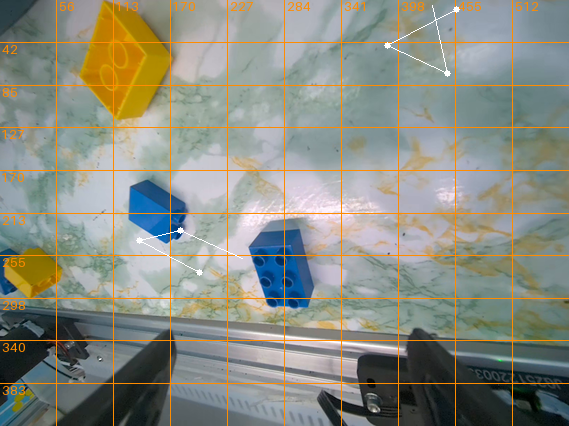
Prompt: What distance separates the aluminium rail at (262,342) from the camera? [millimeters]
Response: 233 mm.

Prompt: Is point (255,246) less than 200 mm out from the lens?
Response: Yes.

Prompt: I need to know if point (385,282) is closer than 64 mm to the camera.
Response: No.

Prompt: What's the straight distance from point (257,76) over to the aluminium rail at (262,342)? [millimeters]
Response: 214 mm.

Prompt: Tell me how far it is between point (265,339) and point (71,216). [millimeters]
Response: 233 mm.

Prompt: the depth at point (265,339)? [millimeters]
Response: 224 mm.

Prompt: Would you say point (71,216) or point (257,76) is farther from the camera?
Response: Point (71,216).

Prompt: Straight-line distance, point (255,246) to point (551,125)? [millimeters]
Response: 157 mm.

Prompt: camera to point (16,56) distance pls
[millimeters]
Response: 189 mm.

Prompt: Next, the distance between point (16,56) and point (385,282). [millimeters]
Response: 319 mm.

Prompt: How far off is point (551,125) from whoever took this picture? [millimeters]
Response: 100 mm.

